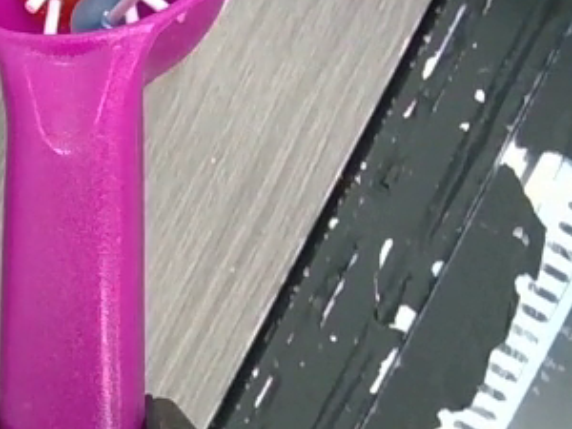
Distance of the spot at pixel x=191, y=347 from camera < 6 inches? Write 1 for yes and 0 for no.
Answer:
0
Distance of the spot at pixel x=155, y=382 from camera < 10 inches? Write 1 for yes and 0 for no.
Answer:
0
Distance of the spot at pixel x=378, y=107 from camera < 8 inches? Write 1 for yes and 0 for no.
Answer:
0
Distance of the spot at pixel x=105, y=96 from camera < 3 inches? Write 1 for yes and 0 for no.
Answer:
0
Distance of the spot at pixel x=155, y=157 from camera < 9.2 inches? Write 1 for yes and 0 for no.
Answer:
0
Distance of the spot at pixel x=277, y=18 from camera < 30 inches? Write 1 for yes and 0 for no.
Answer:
1
